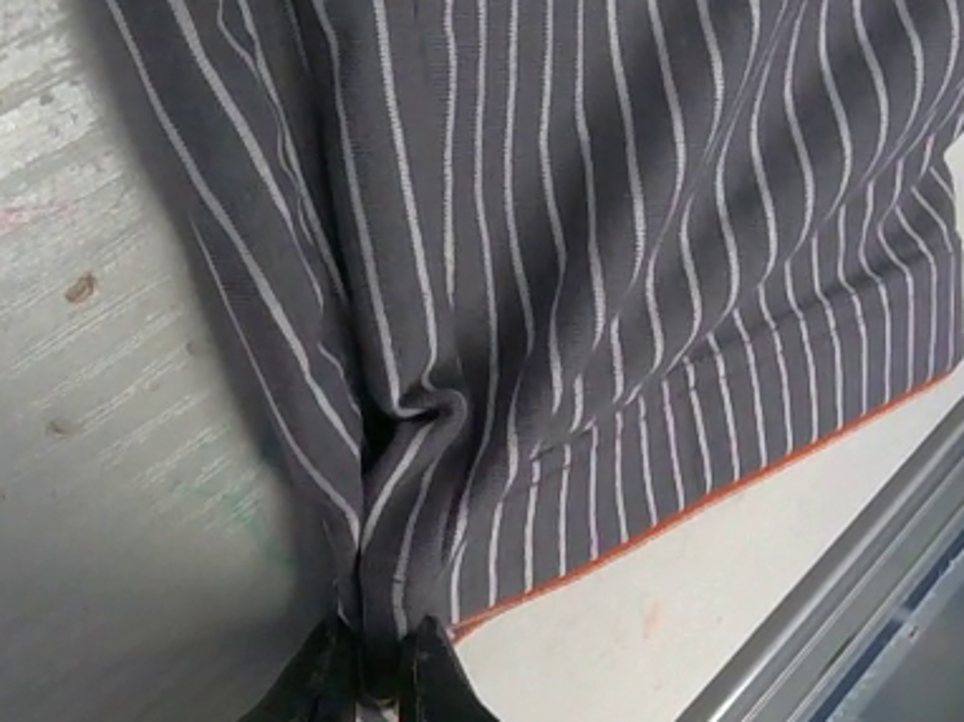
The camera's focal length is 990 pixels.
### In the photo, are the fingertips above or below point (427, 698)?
Above.

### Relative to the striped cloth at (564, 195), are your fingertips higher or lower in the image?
Lower.

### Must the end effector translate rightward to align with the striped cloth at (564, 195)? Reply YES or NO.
YES.

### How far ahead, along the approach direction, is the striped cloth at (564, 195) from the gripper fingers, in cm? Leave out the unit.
4.1

